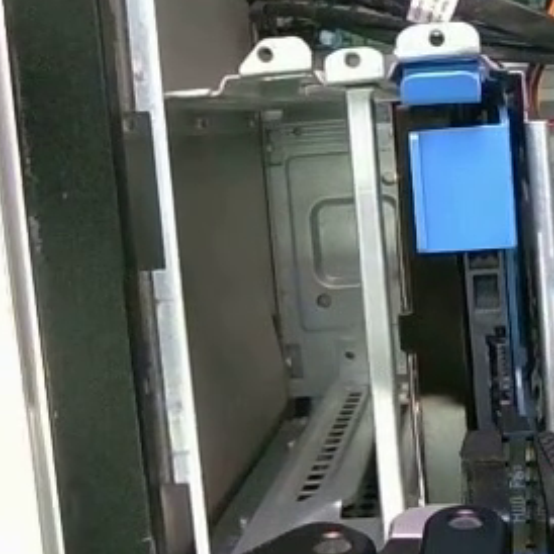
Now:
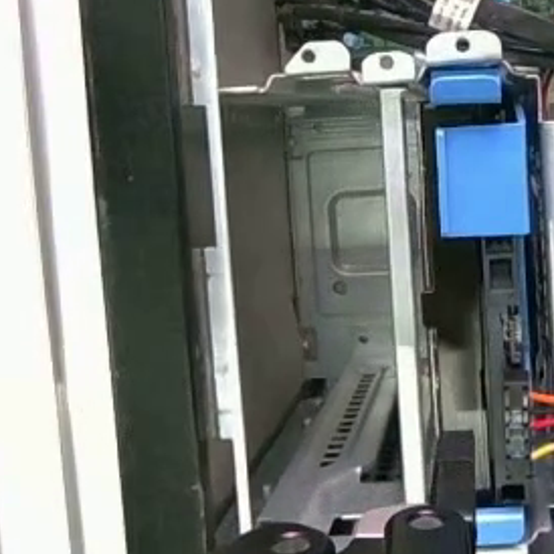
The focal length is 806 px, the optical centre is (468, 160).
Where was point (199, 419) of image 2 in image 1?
[149, 463]
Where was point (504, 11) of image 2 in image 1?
[488, 2]
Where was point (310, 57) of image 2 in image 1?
[267, 56]
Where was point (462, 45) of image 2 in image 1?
[436, 39]
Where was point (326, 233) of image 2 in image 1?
[308, 243]
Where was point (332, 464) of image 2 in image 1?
[310, 497]
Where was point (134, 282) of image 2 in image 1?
[73, 310]
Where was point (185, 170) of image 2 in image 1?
[127, 185]
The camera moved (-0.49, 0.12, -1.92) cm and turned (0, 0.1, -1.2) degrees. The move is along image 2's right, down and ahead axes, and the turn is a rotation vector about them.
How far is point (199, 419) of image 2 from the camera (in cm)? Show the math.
In image 1: (149, 463)
Lens distortion: small
Corrected for the turn = (149, 463) rotated by (0, -0.1, 1.2) degrees = (141, 456)
Parallax in x = 141 − 199 = -58 px
Pixels from centre = 141 − 468 = -327 px
Depth = (focal length × move right − pixels from centre × move ahead) ÷ parallax = (806 × (-0.49) − (-327) × (-1.92)) ÷ (-58) = (-394.94 − 627.84) ÷ (-58) = -1022.78 ÷ (-58) = 17.6 cm
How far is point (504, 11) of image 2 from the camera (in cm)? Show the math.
In image 1: (488, 2)
Lens distortion: small
Corrected for the turn = (488, 2) rotated by (0, -0.1, 1.2) degrees = (490, 2)
Parallax in x = 490 − 504 = -14 px
Pixels from centre = 490 − 468 = 22 px
Depth = (focal length × move right − pixels from centre × move ahead) ÷ parallax = (806 × (-0.49) − 22 × (-1.92)) ÷ (-14) = (-394.94 − (-42.24)) ÷ (-14) = -352.7 ÷ (-14) = 25.2 cm
